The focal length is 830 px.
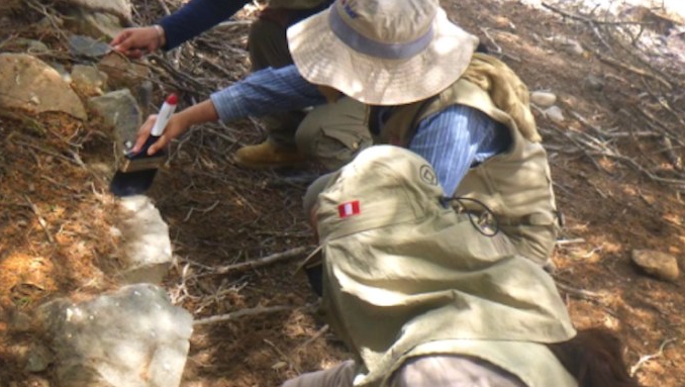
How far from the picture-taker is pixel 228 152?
3618 mm

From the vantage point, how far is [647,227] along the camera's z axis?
4410 mm

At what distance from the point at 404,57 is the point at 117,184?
1235mm

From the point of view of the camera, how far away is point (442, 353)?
1.68m

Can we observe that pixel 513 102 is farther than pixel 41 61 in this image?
No

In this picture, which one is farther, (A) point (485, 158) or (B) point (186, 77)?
(B) point (186, 77)

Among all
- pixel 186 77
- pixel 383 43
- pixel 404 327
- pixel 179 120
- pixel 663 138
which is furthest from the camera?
pixel 663 138

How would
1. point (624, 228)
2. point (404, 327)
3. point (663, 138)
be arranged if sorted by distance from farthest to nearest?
point (663, 138), point (624, 228), point (404, 327)

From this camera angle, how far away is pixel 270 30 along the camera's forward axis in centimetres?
356

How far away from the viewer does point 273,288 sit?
10.2ft

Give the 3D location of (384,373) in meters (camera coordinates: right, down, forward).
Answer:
(0.09, 0.38, 1.74)

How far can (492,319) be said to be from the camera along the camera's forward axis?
1729 mm

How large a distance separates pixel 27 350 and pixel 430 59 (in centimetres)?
137

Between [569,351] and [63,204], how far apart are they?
5.61 ft

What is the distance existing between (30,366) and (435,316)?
3.85 feet

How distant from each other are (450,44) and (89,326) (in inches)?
50.8

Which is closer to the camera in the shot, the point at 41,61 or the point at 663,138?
the point at 41,61

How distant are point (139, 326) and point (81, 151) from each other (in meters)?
0.84

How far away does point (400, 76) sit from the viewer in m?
2.21

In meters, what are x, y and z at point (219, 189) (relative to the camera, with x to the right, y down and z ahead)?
(-0.51, -0.02, 3.37)

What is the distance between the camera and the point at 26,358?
7.35ft

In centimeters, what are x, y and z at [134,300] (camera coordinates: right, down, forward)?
(-63, 33, 249)

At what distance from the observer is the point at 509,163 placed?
245 centimetres
